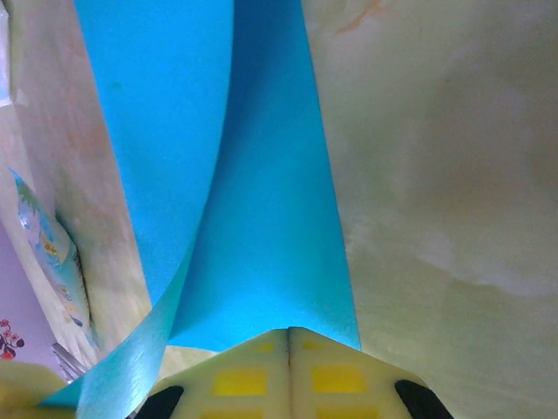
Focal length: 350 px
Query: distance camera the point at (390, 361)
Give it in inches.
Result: 3.5
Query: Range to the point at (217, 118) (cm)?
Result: 10.2
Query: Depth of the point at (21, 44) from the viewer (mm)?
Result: 199
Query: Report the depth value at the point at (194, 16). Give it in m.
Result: 0.095
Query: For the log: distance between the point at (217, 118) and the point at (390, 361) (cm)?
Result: 8.3
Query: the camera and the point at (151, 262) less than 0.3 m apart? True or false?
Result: True
